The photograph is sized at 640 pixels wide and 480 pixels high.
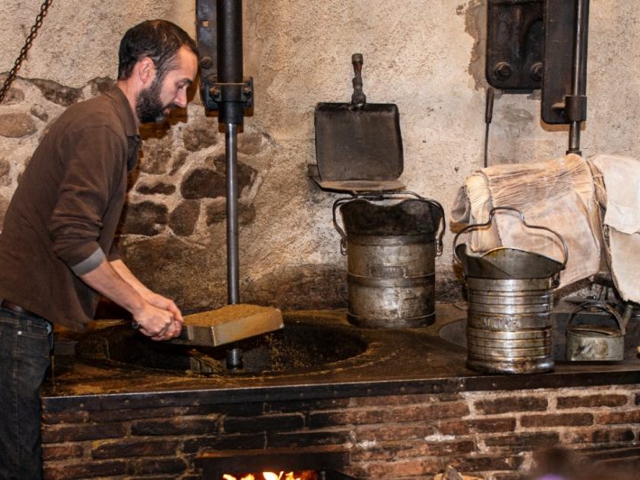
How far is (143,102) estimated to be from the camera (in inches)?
125

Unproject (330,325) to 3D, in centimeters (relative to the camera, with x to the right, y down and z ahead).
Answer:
(5, 38, 426)

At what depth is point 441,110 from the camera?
184 inches

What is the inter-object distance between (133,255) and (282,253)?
727 millimetres

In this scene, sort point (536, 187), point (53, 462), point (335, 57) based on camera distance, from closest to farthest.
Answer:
point (53, 462)
point (536, 187)
point (335, 57)

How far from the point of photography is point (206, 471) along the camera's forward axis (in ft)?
10.5

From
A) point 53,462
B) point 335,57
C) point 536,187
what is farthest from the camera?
point 335,57

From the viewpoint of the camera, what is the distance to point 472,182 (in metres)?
3.74

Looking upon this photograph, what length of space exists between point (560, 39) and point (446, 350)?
155cm

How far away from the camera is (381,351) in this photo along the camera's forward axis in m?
3.80

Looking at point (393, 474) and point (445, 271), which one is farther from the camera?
point (445, 271)

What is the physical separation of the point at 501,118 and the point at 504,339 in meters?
1.64

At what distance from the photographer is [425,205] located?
4.17 meters

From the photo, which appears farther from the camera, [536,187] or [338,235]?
[338,235]

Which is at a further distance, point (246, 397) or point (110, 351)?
point (110, 351)

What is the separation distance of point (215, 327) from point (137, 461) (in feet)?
1.75

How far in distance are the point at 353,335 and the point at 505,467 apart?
0.93m

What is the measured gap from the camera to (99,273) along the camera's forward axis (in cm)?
292

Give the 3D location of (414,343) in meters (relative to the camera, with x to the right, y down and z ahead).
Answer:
(0.39, 0.43, 3.93)

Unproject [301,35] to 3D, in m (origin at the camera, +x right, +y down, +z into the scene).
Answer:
(-0.09, -0.97, 4.50)

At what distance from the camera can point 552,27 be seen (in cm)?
432

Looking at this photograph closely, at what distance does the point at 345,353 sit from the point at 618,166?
4.42ft

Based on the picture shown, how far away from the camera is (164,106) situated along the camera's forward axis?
10.6 feet
